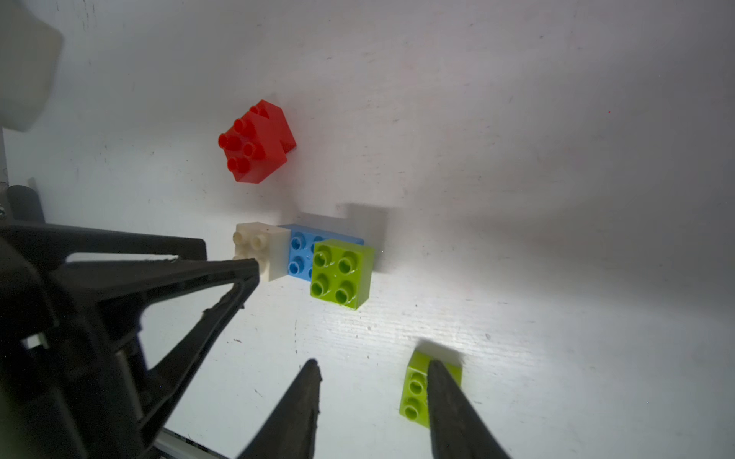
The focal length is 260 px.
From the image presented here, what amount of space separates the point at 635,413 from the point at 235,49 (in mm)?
341

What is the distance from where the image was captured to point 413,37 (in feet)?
0.514

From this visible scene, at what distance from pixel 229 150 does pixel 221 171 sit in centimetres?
6.5

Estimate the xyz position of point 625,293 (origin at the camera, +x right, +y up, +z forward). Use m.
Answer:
(0.132, -0.031, 0.131)

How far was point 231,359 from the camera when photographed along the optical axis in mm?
239

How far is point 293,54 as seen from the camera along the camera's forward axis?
18.7cm

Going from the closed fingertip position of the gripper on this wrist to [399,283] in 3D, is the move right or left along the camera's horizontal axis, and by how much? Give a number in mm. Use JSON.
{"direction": "right", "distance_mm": 22}

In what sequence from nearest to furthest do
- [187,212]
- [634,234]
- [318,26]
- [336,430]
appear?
[634,234]
[318,26]
[336,430]
[187,212]

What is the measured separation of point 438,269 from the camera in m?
0.164

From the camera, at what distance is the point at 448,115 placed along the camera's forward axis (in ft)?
0.504

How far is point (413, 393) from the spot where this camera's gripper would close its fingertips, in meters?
0.082

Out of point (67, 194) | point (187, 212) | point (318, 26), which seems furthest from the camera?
point (67, 194)

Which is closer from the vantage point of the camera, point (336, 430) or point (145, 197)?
point (336, 430)

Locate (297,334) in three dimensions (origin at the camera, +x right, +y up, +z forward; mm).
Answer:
(-57, -80, 210)

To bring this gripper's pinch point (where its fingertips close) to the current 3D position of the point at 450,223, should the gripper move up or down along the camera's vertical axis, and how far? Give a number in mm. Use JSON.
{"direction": "up", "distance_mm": 54}

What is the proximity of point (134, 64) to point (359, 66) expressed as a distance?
0.242m

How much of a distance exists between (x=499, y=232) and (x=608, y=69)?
8.9 cm

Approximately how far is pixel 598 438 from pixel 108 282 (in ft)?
0.790

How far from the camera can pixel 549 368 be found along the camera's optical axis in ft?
0.482

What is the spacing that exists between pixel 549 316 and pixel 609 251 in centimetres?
4.3

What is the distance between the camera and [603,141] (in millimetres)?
130

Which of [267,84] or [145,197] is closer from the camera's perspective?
[267,84]

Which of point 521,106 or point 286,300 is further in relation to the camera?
point 286,300

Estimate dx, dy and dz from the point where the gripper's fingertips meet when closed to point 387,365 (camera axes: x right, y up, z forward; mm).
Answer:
(14, -40, 88)

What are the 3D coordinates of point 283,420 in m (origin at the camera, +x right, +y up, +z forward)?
(-0.022, -0.046, 0.067)

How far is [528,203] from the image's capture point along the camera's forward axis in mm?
143

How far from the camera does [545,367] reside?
0.148m
